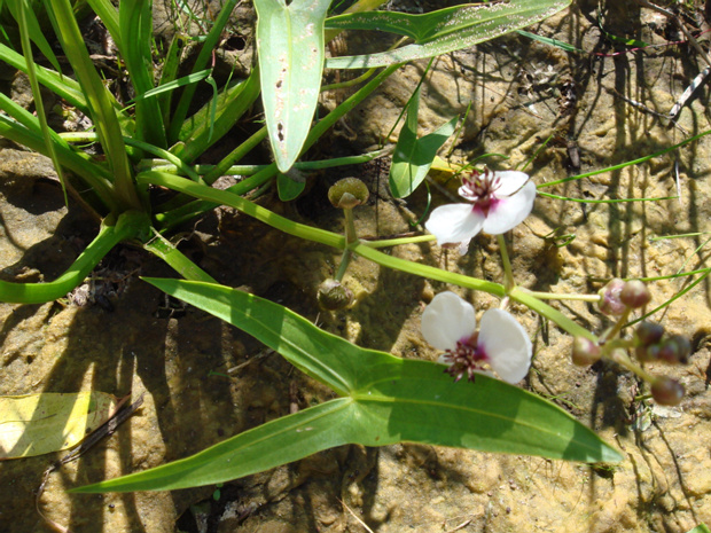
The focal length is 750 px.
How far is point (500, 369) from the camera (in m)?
0.161
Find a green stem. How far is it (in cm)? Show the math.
Position in the image: (360, 247)
Edge pixels: (140, 174), (594, 336)
Size in pixels = √((594 − 140)² + (336 − 174)²) = 482 px
Physical size ≈ 11.7 cm
Distance from the camera = focal length × physical size / size in pixels = 750 × 11.7 / 482 = 18.2 cm
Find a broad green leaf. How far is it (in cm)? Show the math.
Position in the image: (364, 402)
Edge pixels: (75, 490), (620, 457)
Size in pixels = √((620 − 75)² + (490 − 457)²) = 546 px
Physical size ≈ 11.5 cm
Distance from the camera = focal length × physical size / size in pixels = 750 × 11.5 / 546 = 15.8 cm
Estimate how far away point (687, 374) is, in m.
0.227
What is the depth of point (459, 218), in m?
0.172
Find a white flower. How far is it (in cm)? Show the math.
Position in the image: (473, 344)
Edge pixels: (422, 313), (530, 366)
Size in pixels = √((530 − 422)² + (366 − 313)²) = 120 px
Physical size ≈ 2.6 cm
Distance from the camera = focal length × physical size / size in pixels = 750 × 2.6 / 120 = 16.2 cm
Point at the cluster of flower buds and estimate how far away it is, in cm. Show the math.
Position in the image: (640, 343)
Edge pixels: (600, 290), (682, 397)
Size in pixels = √((682 − 600)² + (397 − 290)²) = 135 px
Physical size ≈ 2.5 cm
Distance from the camera = focal length × physical size / size in pixels = 750 × 2.5 / 135 = 13.9 cm
